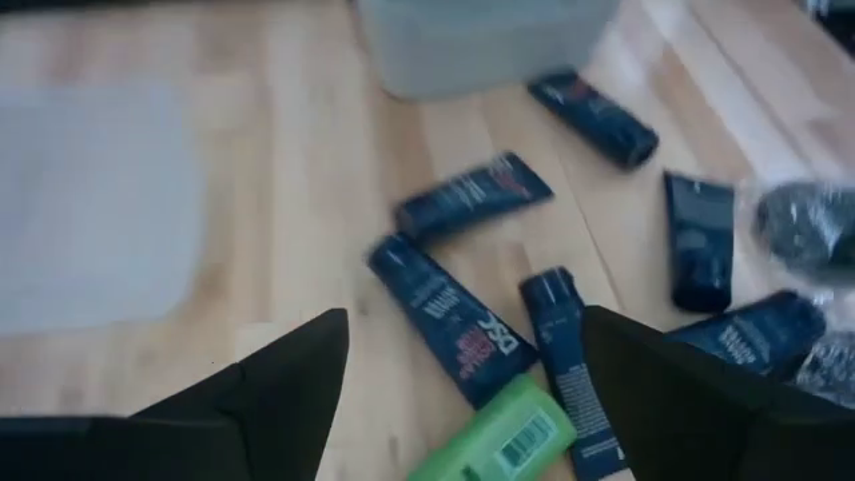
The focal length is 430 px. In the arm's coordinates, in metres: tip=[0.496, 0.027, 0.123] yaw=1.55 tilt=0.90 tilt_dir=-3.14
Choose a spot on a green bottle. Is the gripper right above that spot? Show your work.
Green bottle: pixel (517, 434)
Going straight down, the gripper lands at: (459, 415)
Gap right in the picture ≈ 0.025 m
Gap up in the picture ≈ -0.012 m
Picture right, in the arm's axes = (cos(yaw), sin(yaw)) = (cos(1.55), sin(1.55)) = (0.021, 1.000)
Picture up, in the arm's axes = (-sin(yaw), cos(yaw)) = (-1.000, 0.021)
Move = gap right * picture right + gap up * picture up = 0.025 * (0.021, 1.000) + (-0.012) * (-1.000, 0.021) = (0.013, 0.025) m
Goal = tip + move = (0.496, 0.027) + (0.013, 0.025) = (0.509, 0.052) m
Length of the move = sqrt(0.013^2 + 0.025^2) = 0.028 m
Lined up (within 0.02 m)? 0.028 >= 0.02, so no
